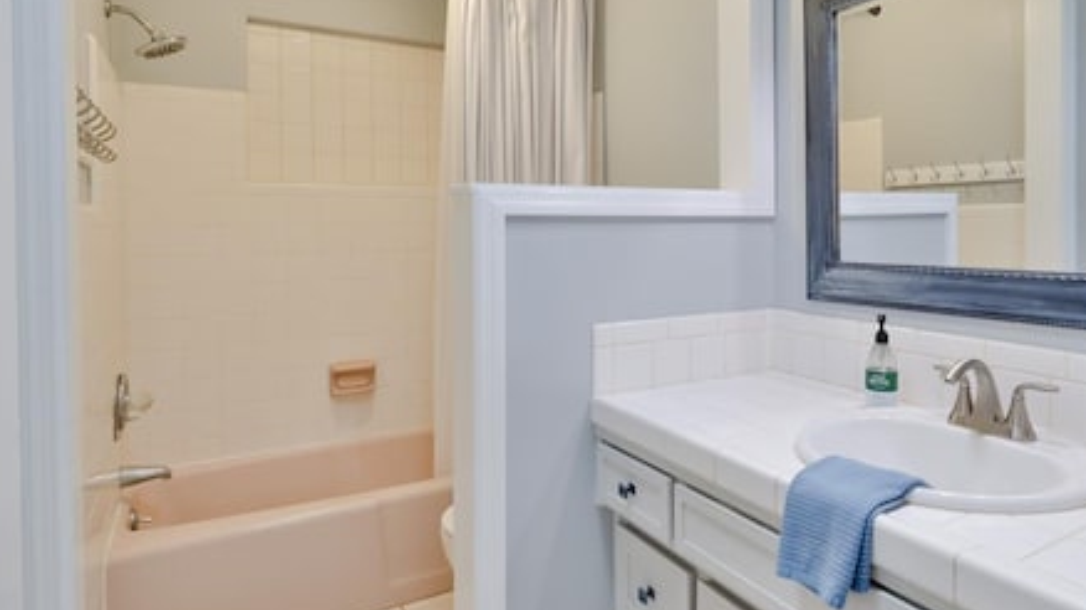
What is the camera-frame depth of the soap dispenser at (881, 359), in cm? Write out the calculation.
Edges: (881, 313), (881, 405)
Physical span across the line of sight ≈ 21.1 cm
Span in the image = 405 − 313 = 92 px
Focal length ≈ 710 px
Depth = focal length × physical span / span in the image = 710 × 21.1 / 92 = 162.8 cm
